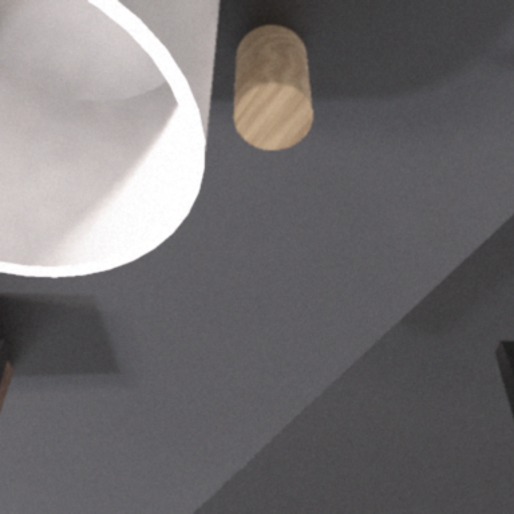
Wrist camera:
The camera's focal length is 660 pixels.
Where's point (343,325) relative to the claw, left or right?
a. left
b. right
b
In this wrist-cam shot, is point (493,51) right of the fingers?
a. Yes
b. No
a
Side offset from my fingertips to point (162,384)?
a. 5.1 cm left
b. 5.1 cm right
a
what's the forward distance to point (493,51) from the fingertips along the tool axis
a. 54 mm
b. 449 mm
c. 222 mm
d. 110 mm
d
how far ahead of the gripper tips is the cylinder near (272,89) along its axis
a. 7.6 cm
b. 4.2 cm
a
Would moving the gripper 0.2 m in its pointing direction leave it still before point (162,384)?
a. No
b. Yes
a
